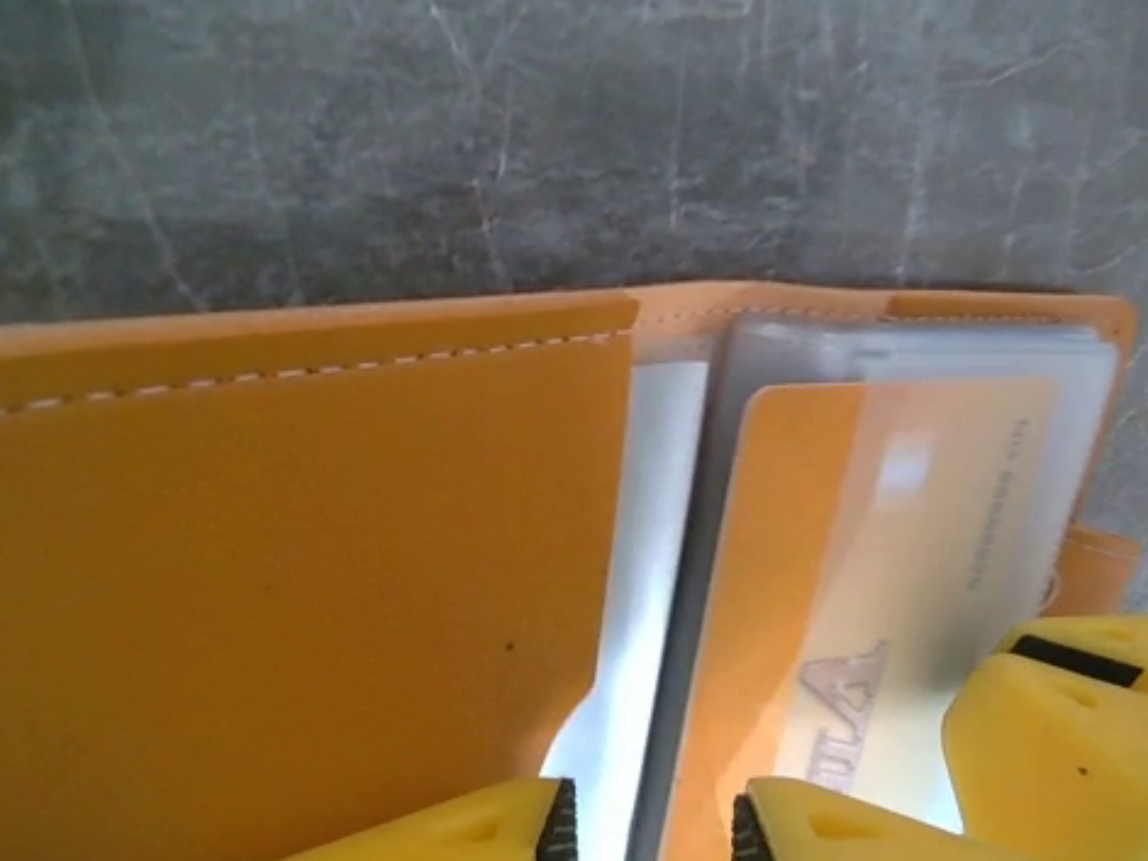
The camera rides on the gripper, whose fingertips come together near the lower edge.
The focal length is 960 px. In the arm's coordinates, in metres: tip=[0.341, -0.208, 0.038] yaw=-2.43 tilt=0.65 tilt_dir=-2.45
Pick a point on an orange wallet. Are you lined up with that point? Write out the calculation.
Orange wallet: pixel (240, 586)
Going straight down, the gripper lands at: (577, 743)
Gap right in the picture ≈ -0.030 m
Gap up in the picture ≈ 0.035 m
Picture right, in the arm's axes = (cos(yaw), sin(yaw)) = (cos(-2.43), sin(-2.43)) = (-0.757, -0.653)
Picture up, in the arm's axes = (-sin(yaw), cos(yaw)) = (0.653, -0.757)
Move = gap right × picture right + gap up × picture up = -0.030 × (-0.757, -0.653) + 0.035 × (0.653, -0.757) = (0.046, -0.007) m
New position = tip + move = (0.341, -0.208) + (0.046, -0.007) = (0.387, -0.215) m
Distance to move = √(0.046² + (-0.007)²) = 0.047 m
Lined up (within 0.02 m)? 0.047 ≥ 0.02, so no
